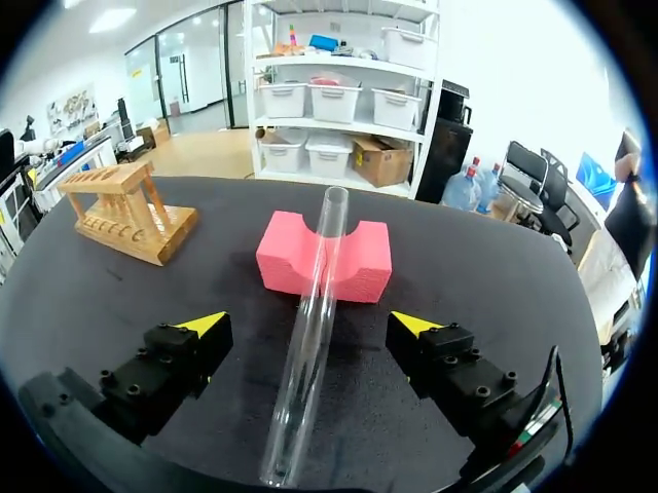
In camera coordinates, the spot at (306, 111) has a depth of 122.5 centimetres.
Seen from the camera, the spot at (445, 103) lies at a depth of 113.3 centimetres.
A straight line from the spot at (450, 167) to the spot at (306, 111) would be 110.1 centimetres long.
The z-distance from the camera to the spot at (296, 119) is 118.5 centimetres.
